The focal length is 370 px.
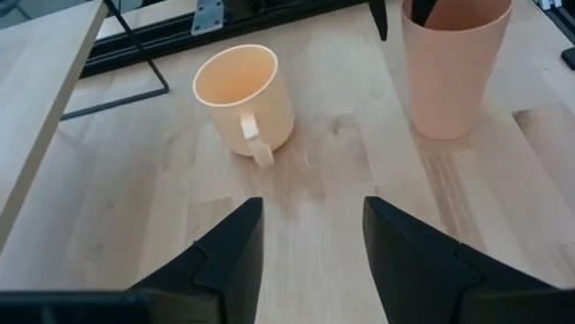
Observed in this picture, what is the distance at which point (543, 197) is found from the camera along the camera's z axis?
0.299 m

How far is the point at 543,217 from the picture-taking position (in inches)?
11.44

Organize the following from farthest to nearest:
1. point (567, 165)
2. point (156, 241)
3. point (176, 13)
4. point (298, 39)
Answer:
point (176, 13), point (298, 39), point (156, 241), point (567, 165)

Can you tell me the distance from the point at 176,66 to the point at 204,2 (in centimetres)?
12.7

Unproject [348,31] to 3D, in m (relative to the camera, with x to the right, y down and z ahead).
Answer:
(0.082, -0.177, 0.496)

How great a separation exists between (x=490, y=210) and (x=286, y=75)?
0.280m

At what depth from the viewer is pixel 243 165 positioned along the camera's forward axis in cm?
40.1

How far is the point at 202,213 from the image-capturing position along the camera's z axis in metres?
0.377

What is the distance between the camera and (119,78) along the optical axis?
0.570 metres

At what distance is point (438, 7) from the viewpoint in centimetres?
29.8

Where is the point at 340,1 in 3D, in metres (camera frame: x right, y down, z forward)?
(0.075, -0.230, 0.522)

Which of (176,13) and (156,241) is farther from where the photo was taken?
(176,13)

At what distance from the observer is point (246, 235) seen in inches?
3.11

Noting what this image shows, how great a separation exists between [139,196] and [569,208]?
0.405m

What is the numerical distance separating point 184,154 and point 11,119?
175 millimetres

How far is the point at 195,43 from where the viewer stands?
0.561 m

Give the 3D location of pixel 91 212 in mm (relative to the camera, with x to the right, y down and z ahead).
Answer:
(-223, 58, 417)

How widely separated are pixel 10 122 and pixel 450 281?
0.349 meters

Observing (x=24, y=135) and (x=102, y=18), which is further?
(x=102, y=18)

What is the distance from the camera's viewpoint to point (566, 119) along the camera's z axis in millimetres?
335

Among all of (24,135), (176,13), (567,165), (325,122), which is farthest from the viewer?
(176,13)

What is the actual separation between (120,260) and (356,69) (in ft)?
1.107
